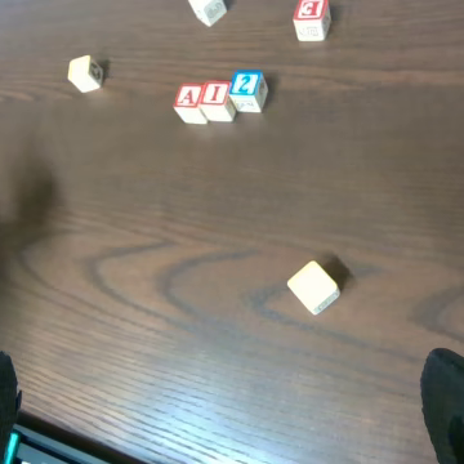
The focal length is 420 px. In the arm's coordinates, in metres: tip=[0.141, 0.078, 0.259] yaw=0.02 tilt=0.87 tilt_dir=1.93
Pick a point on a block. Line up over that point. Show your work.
Block: at (315, 289)
Where the gripper would land: (340, 391)
Offset right in the picture ≈ -0.008 m
Offset up in the picture ≈ 0.076 m
Picture right, in the arm's axes = (cos(yaw), sin(yaw)) = (cos(0.02), sin(0.02)) = (1.000, 0.020)
Picture up, in the arm's axes = (-sin(yaw), cos(yaw)) = (-0.020, 1.000)
Move = offset right × picture right + offset up × picture up = -0.008 × (1.000, 0.020) + 0.076 × (-0.020, 1.000) = (-0.010, 0.076) m
Goal = tip + move = (0.141, 0.078) + (-0.010, 0.076) = (0.131, 0.154) m
Length of the move = √((-0.010)² + 0.076²) = 0.077 m
Lined up already (within 0.02 m)? 0.077 ≥ 0.02, so no
